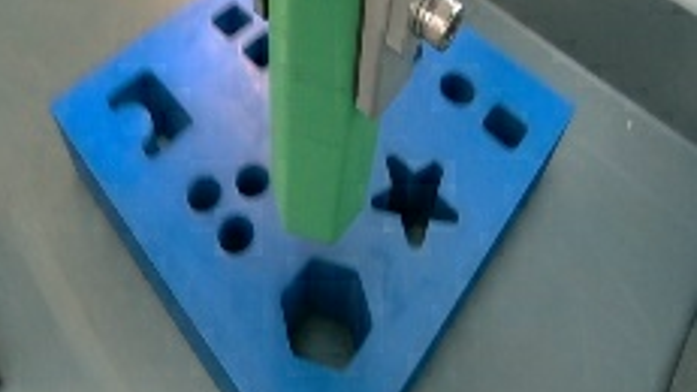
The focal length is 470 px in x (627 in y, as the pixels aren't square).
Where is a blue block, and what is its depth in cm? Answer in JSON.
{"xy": [315, 348], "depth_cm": 26.2}
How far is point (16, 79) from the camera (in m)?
0.366
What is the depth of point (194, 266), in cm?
23.3
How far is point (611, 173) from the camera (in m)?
0.327
